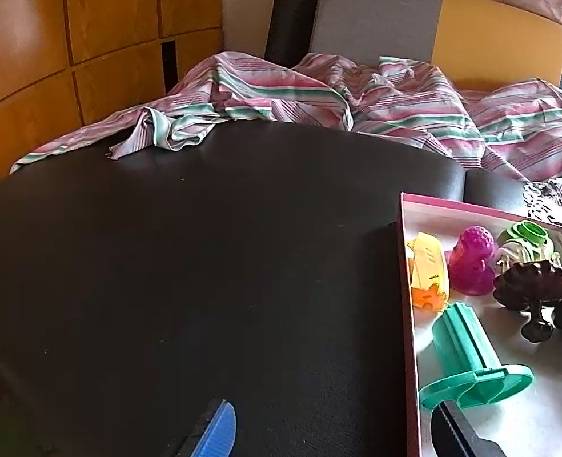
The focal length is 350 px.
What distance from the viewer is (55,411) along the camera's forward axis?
0.188m

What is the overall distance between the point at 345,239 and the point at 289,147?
0.780ft

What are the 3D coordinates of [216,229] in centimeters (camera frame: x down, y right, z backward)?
(0.0, -6.3, -34.5)

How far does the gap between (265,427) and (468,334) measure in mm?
132

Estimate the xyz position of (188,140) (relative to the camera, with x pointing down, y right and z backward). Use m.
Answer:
(-0.146, -0.150, -0.543)

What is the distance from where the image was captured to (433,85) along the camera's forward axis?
0.706m

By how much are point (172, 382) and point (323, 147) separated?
397 millimetres

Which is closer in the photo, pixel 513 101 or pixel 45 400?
pixel 45 400

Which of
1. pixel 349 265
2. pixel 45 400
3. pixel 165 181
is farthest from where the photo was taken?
pixel 165 181

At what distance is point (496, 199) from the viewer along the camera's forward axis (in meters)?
0.398

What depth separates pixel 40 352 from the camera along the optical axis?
0.758ft

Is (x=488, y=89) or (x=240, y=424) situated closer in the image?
(x=240, y=424)

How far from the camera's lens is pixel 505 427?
154 mm

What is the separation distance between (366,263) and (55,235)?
364 millimetres

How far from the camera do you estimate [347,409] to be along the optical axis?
185mm

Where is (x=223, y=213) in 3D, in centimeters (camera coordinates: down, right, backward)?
(-1.7, -6.1, -36.9)

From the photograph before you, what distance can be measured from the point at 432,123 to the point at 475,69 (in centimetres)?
39.9

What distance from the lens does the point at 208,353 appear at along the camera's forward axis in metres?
0.225

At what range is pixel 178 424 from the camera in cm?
18.2

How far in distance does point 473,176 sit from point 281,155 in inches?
10.94

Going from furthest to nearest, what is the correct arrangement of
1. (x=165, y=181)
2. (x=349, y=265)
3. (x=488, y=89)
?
1. (x=488, y=89)
2. (x=165, y=181)
3. (x=349, y=265)

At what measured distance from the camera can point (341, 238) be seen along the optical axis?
1.064 feet

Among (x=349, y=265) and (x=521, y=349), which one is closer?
(x=521, y=349)
